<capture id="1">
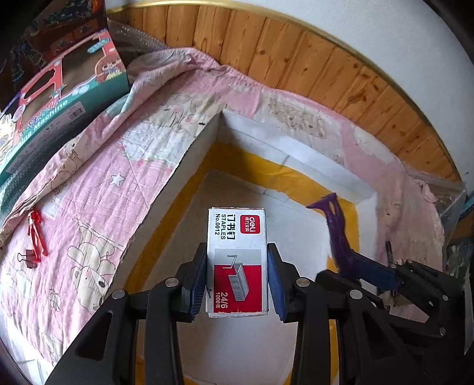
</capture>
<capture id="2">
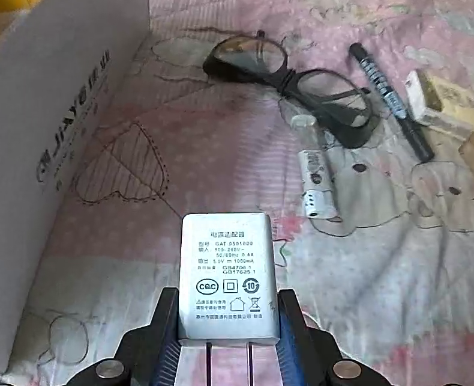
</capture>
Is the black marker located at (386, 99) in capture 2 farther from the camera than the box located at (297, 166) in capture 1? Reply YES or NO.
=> YES.
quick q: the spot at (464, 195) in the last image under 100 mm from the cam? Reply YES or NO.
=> NO.
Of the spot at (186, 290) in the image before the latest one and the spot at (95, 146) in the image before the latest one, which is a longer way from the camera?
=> spot at (95, 146) in the image before the latest one
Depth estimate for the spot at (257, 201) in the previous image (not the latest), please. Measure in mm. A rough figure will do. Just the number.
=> 277
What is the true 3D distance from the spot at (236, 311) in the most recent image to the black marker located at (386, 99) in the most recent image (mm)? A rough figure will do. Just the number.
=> 254
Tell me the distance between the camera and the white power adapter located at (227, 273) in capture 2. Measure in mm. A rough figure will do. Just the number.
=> 112
